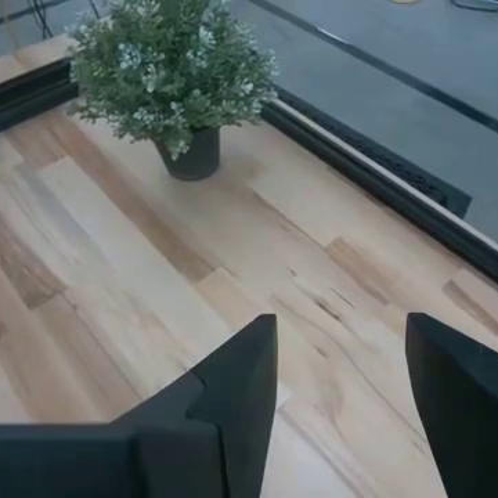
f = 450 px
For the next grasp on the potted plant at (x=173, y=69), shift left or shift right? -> Should be left.
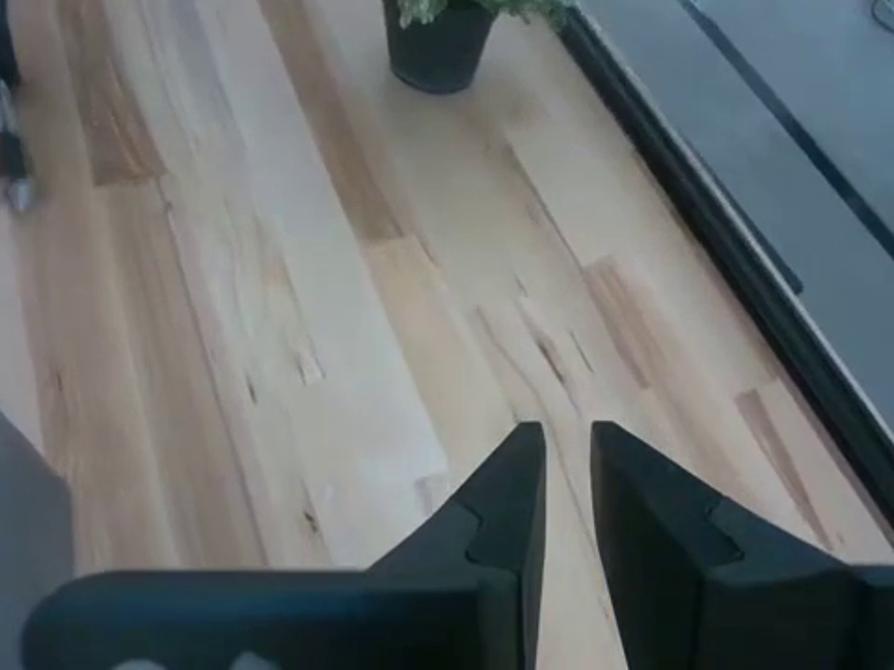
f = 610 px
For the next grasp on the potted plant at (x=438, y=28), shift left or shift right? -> Should be left.
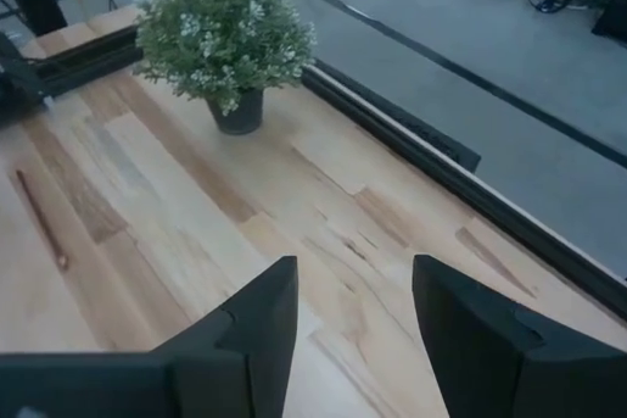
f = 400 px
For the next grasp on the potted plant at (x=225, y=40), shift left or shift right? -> Should be left.
